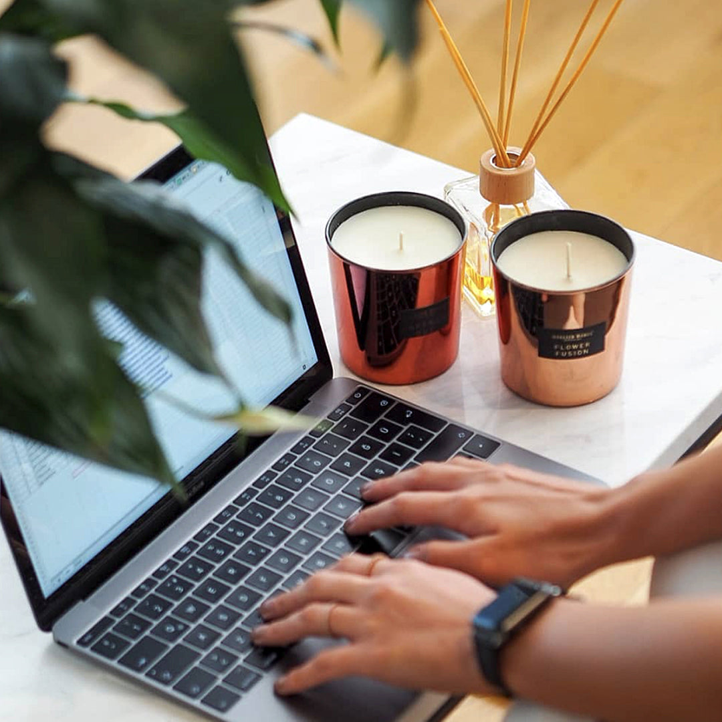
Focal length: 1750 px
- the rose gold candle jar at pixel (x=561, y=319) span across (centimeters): 7.5
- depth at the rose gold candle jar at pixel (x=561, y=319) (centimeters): 99.5
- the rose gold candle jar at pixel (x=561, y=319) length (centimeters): 11.4
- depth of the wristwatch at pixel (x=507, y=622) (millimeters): 854
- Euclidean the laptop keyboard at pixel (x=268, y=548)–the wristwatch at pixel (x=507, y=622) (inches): 6.4
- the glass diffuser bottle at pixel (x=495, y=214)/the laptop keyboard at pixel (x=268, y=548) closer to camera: laptop keyboard
